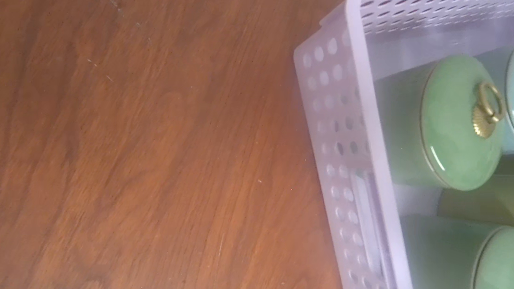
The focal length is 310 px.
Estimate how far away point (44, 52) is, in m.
0.17
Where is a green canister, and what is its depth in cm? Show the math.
Position in the image: (440, 102)
Opposite edges: (433, 63), (457, 189)
Apparent size = sqrt((457 - 433)**2 + (189 - 63)**2) = 128 px
True size ~ 8.1 cm
Depth = focal length * true size / apparent size = 310 * 8.1 / 128 = 19.6 cm
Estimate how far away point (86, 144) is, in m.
0.18
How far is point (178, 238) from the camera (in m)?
0.20
